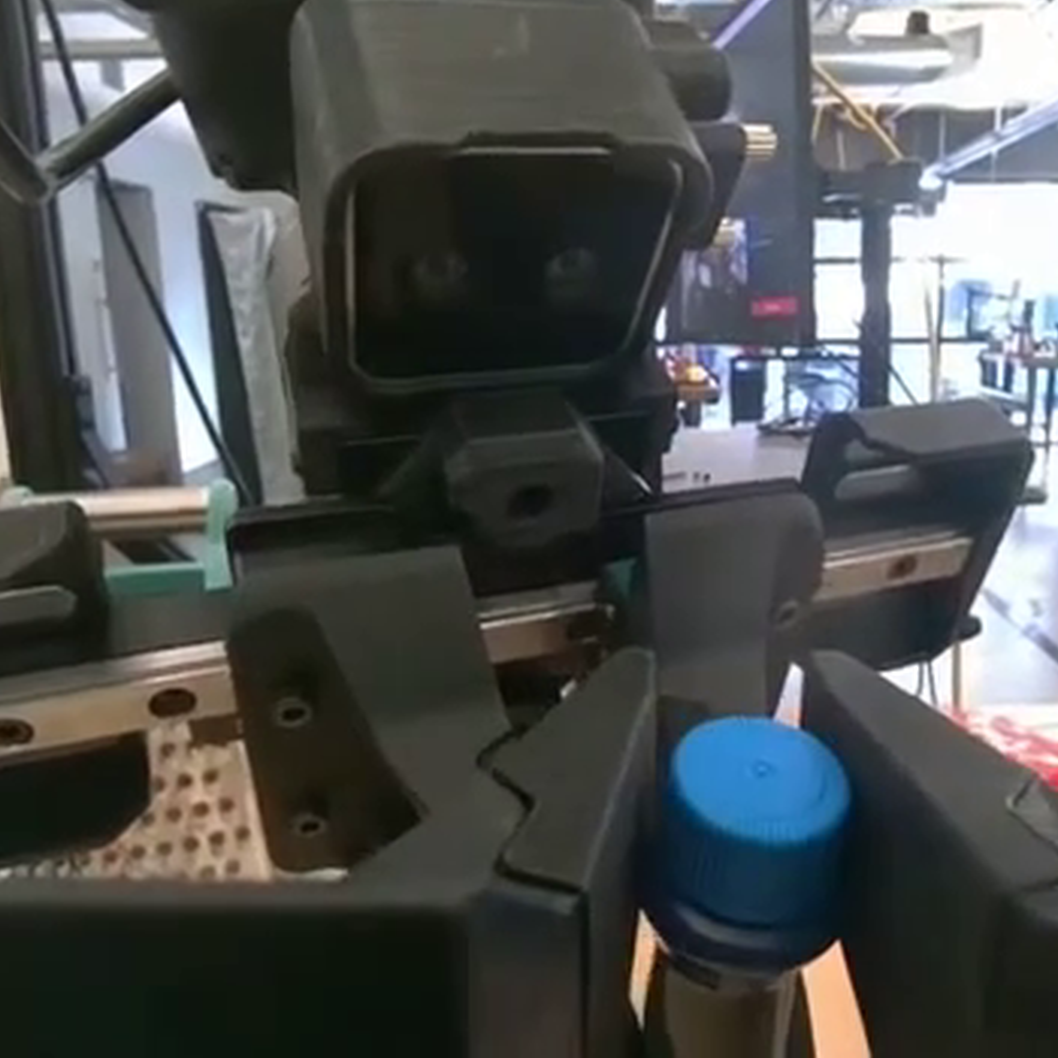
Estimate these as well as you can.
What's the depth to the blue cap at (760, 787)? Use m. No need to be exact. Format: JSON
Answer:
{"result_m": 0.09}
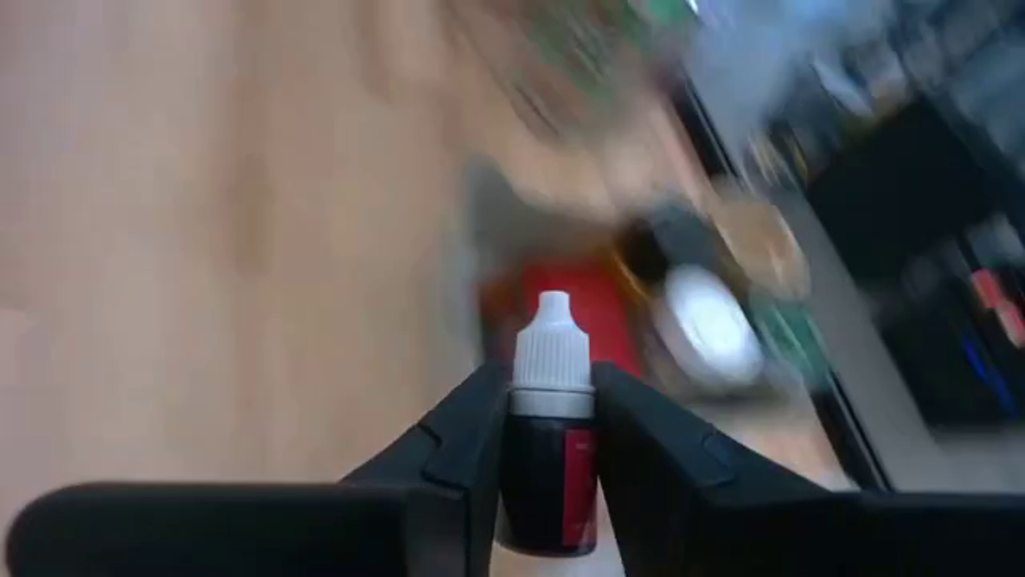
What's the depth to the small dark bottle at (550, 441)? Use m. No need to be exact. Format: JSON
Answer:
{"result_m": 0.09}
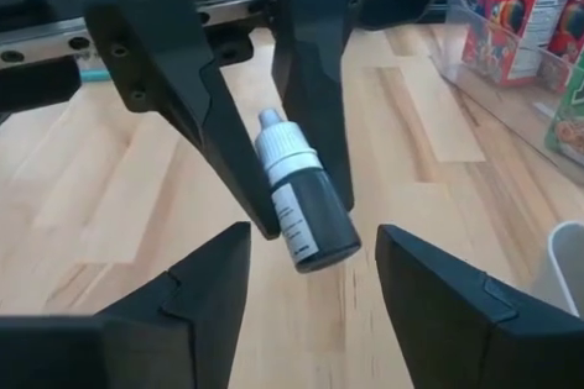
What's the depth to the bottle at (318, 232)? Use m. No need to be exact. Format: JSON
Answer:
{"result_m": 0.10}
